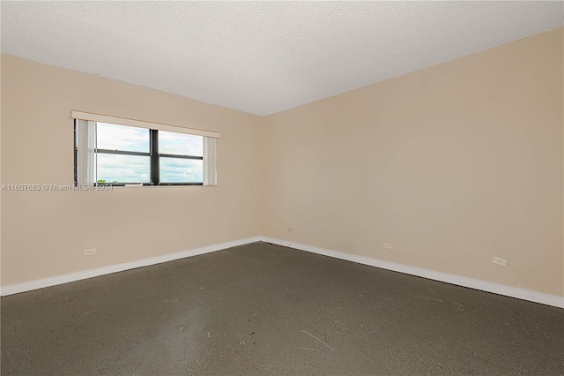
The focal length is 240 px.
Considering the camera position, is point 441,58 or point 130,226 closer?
point 441,58

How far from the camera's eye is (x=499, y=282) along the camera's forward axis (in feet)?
8.69

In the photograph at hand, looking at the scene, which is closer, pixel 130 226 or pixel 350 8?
pixel 350 8

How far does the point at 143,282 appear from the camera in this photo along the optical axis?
3.00 m

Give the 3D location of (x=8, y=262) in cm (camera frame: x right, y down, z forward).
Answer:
(-309, 84, 270)

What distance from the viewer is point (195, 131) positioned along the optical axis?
13.7ft

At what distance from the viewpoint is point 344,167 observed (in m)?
3.96

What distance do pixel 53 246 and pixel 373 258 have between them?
4.27 m

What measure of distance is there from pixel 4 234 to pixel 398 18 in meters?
4.69

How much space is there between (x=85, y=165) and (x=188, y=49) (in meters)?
2.03

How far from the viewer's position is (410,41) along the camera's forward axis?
100 inches

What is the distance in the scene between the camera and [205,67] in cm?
308

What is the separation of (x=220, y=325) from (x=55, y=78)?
3545 mm

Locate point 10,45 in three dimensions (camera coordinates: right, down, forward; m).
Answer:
(-2.89, -1.51, 2.54)

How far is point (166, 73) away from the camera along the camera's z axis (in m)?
3.23

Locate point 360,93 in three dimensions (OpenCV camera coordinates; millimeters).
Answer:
(1236, -1485, 3740)

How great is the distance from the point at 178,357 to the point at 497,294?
10.6 feet

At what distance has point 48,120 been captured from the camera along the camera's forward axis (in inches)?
115

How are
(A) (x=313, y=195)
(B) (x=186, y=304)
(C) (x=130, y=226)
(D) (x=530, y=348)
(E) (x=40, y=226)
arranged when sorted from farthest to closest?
(A) (x=313, y=195) → (C) (x=130, y=226) → (E) (x=40, y=226) → (B) (x=186, y=304) → (D) (x=530, y=348)

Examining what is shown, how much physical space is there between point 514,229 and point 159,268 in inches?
176

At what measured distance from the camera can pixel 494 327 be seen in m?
2.03

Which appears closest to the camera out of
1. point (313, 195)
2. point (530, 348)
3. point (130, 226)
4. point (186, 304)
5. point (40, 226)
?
point (530, 348)

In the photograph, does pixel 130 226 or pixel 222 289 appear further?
pixel 130 226
